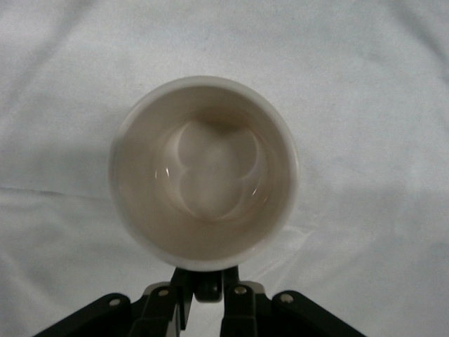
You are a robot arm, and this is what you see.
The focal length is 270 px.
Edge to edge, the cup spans 10.9cm.
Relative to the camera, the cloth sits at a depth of 22.2cm.
